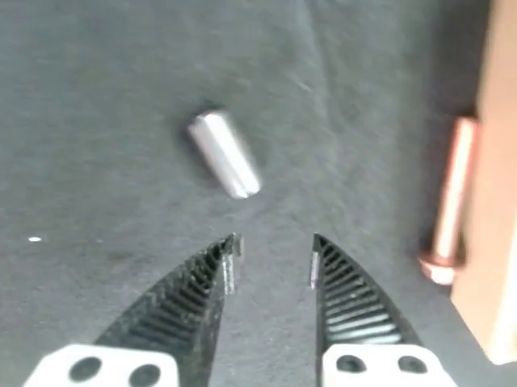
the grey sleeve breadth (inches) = 0.8
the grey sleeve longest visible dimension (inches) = 1.9
